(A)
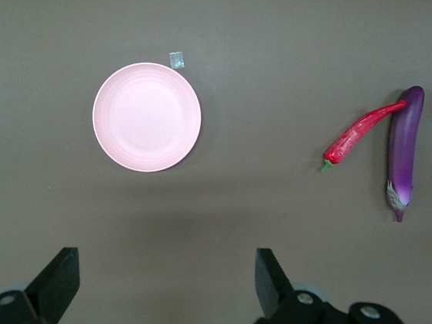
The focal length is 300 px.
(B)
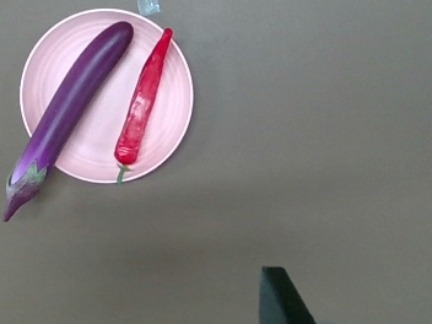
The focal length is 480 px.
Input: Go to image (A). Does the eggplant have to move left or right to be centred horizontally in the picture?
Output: left
